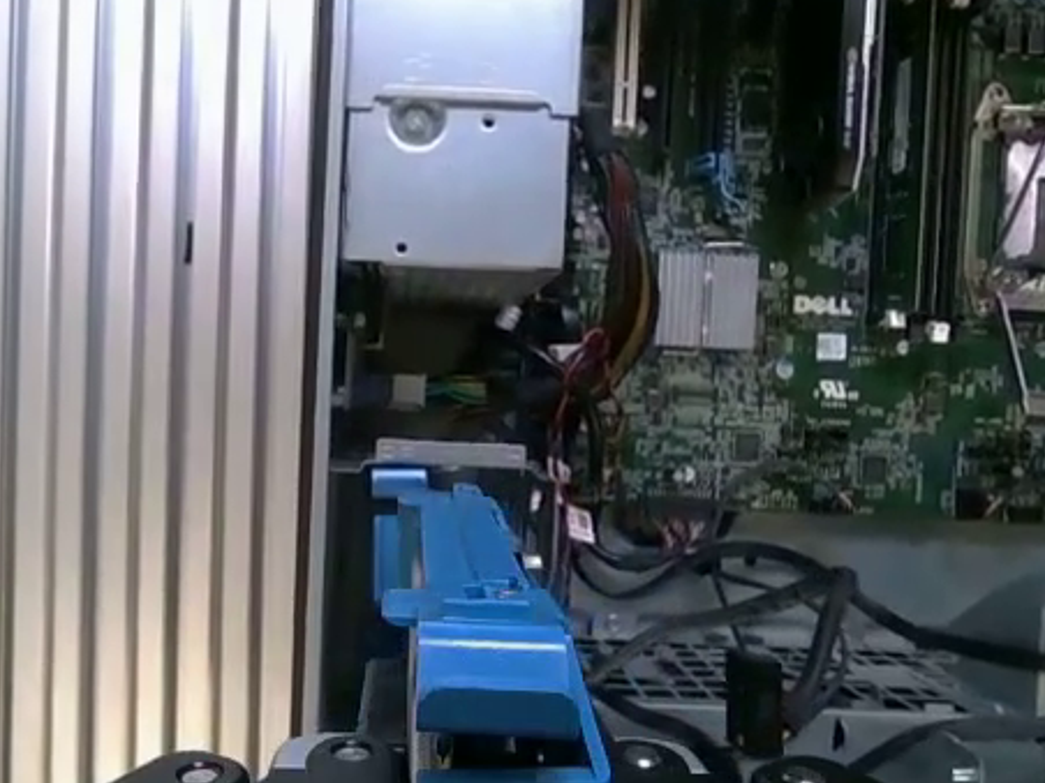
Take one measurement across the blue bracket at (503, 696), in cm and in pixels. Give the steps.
True size ≈ 2.2 cm
Opposite edges: (412, 712), (583, 683)
Size in the image = sqrt((583 - 412)^2 + (712 - 683)^2) = 173 px
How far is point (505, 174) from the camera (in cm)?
26.5
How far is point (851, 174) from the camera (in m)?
0.340
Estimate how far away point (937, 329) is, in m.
0.394
